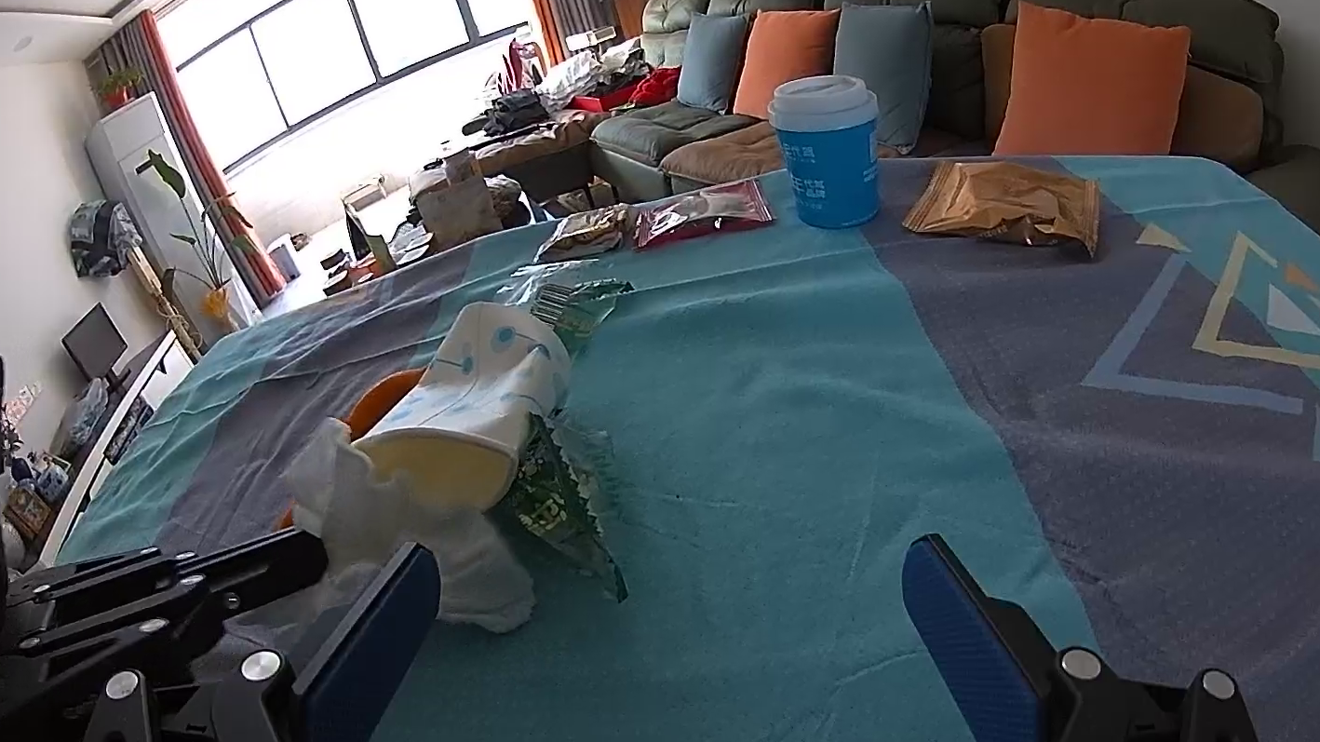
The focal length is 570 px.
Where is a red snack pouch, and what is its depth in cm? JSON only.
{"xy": [722, 208], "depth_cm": 34.0}
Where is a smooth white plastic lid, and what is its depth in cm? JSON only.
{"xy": [815, 102], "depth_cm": 25.9}
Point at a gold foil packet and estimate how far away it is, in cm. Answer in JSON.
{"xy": [991, 199], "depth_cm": 25.7}
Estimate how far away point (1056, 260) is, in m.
0.224
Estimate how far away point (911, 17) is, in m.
1.050
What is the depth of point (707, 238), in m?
0.321
